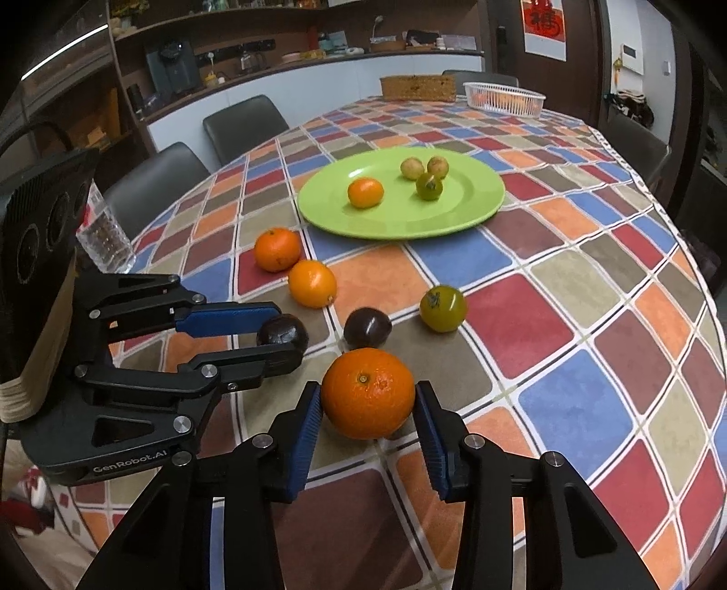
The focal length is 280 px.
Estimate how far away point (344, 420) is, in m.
0.106
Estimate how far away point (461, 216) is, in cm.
22.0
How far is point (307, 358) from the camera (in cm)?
17.2
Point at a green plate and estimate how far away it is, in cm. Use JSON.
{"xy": [473, 195], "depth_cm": 24.9}
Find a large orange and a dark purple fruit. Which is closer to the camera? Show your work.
Large orange: at (367, 388), depth ≈ 10.4 cm
Dark purple fruit: at (367, 328), depth ≈ 15.7 cm
Comparison: 10.4 < 15.7
Answer: large orange
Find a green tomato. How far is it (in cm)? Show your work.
Location: (443, 308)
Endpoints: (425, 293), (461, 323)
Span in the image = √((461 − 425)² + (323 − 293)²) = 47 px
Real span ≈ 2.7 cm
Distance = focal length × real span ÷ span in the image = 280 × 2.7 ÷ 47 = 16.1 cm
